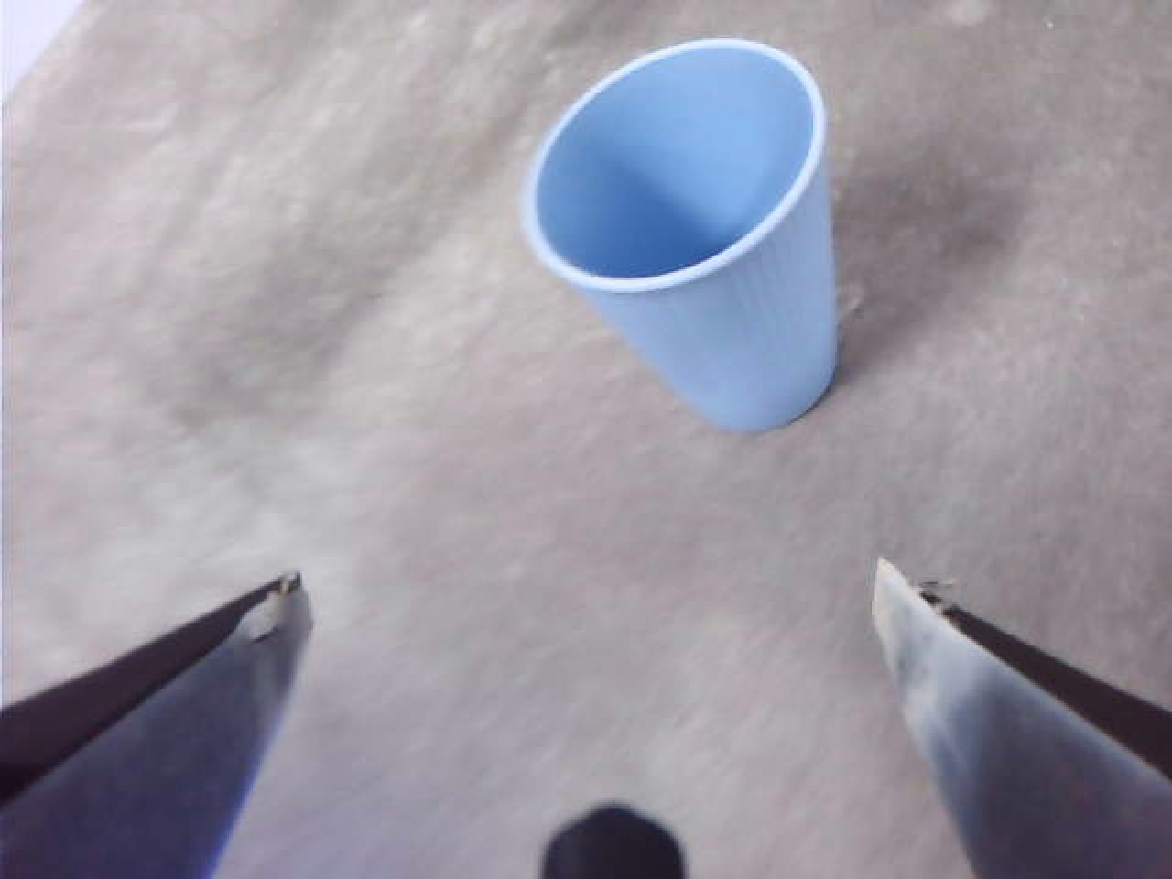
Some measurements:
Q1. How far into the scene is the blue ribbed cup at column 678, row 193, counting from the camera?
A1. 27.6 cm.

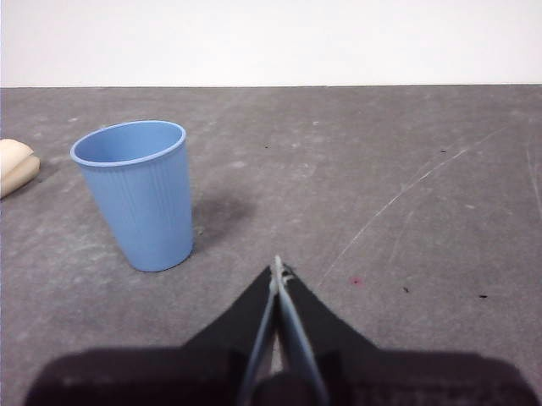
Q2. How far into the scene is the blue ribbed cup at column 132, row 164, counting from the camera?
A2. 25.8 cm.

